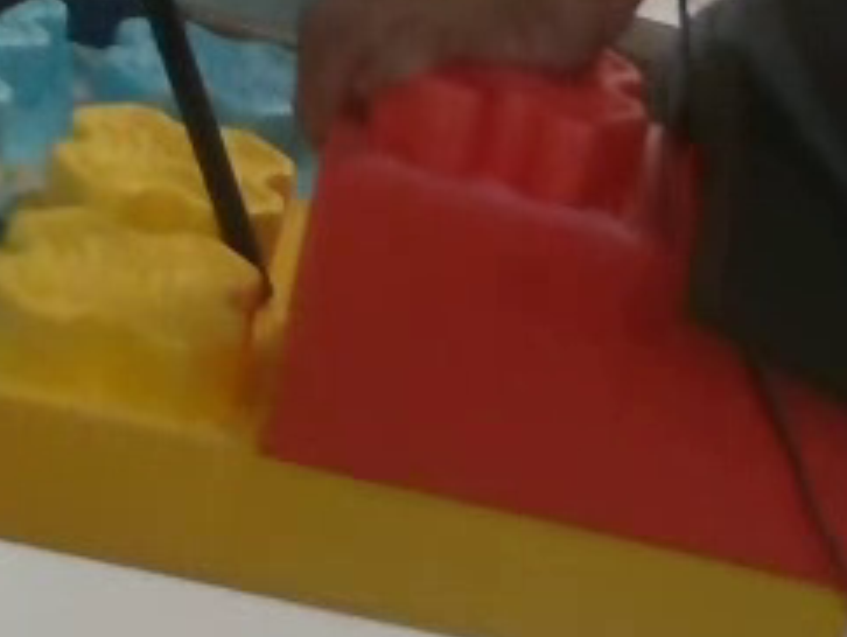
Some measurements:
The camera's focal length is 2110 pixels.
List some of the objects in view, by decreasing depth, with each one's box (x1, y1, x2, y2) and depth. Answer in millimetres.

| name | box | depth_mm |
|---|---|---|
| blue plastic block | [91, 14, 312, 189] | 1223 |
| yellow plastic block | [42, 105, 298, 252] | 1081 |
| red plastic block | [266, 56, 833, 581] | 920 |

